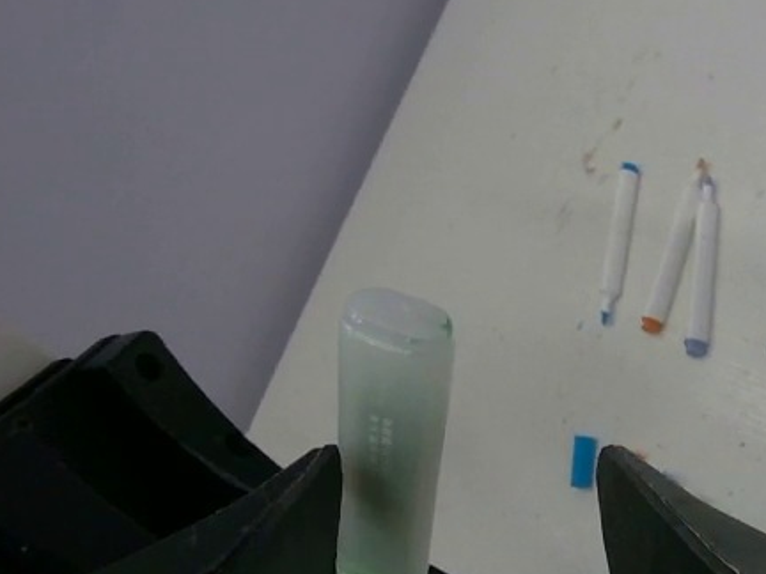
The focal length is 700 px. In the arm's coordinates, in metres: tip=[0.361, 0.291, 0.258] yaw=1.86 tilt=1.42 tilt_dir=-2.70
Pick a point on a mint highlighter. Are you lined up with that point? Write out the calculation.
Mint highlighter: at (390, 438)
Going straight down, the gripper lands at: (468, 426)
Offset right in the image ≈ -0.003 m
Offset up in the image ≈ -0.007 m
Image right, in the arm's axes = (cos(yaw), sin(yaw)) = (cos(1.86), sin(1.86)) = (-0.285, 0.958)
Image up, in the arm's axes = (-sin(yaw), cos(yaw)) = (-0.958, -0.285)
Move = offset right * image right + offset up * image up = -0.003 * (-0.285, 0.958) + (-0.007) * (-0.958, -0.285) = (0.008, -0.001) m
Target = tip + move = (0.361, 0.291) + (0.008, -0.001) = (0.369, 0.290) m
Length of the move = sqrt(0.008^2 + (-0.001)^2) = 0.008 m
Lined up (within 0.02 m)? 0.008 < 0.02, so yes
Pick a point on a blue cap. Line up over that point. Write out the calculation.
Blue cap: at (582, 461)
Going straight down, the gripper lands at: (468, 426)
Offset right in the image ≈ -0.134 m (as if seen from straight overhead; perspective puts the point's pixel right of the landing spot)
Offset up in the image ≈ 0.075 m (as if seen from straight overhead; perspective puts the point's pixel below the landing spot)
Image right, in the arm's axes = (cos(yaw), sin(yaw)) = (cos(1.86), sin(1.86)) = (-0.285, 0.958)
Image up, in the arm's axes = (-sin(yaw), cos(yaw)) = (-0.958, -0.285)
Move = offset right * image right + offset up * image up = -0.134 * (-0.285, 0.958) + 0.075 * (-0.958, -0.285) = (-0.034, -0.150) m
Target = tip + move = (0.361, 0.291) + (-0.034, -0.150) = (0.327, 0.141) m
Length of the move = sqrt((-0.034)^2 + (-0.150)^2) = 0.154 m
Lined up before moving (within 0.02 m)? 0.154 >= 0.02, so no
